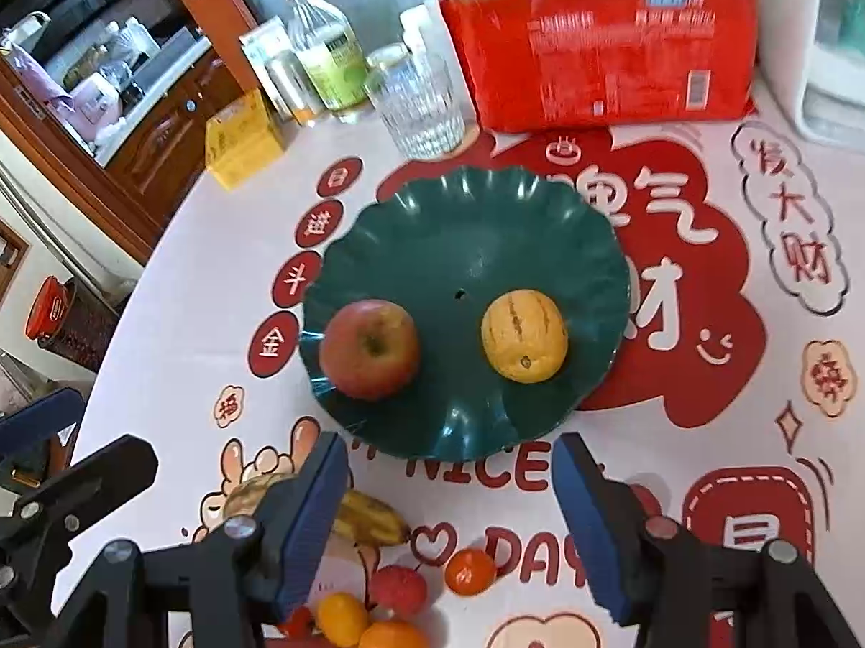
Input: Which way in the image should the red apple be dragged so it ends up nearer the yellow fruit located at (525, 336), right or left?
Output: right
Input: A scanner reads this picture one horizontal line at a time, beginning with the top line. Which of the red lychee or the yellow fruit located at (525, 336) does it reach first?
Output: the yellow fruit
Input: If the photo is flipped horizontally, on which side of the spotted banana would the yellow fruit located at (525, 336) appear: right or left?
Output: left
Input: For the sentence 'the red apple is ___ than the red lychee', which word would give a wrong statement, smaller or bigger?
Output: smaller
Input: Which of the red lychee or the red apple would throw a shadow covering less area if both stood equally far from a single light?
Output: the red lychee
